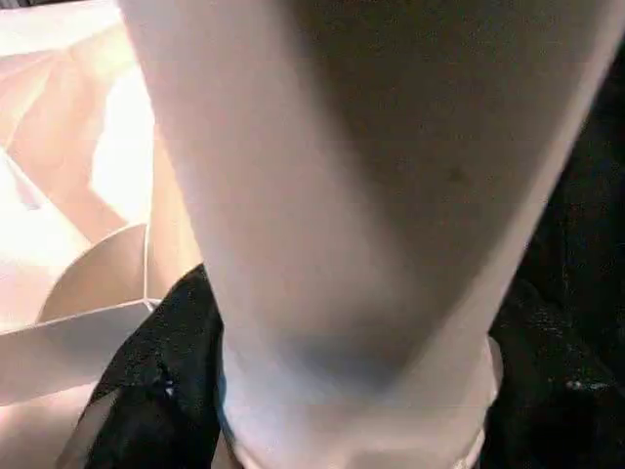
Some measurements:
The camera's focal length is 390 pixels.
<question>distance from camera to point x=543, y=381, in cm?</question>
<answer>6.2 centimetres</answer>
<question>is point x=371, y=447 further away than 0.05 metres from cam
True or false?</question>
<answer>True</answer>
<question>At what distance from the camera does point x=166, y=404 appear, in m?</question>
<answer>0.063 metres</answer>
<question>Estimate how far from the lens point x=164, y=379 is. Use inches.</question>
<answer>2.5 inches</answer>
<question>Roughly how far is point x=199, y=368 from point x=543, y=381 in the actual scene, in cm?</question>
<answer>5.8 centimetres</answer>
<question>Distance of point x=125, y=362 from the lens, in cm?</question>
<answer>6.5 centimetres</answer>
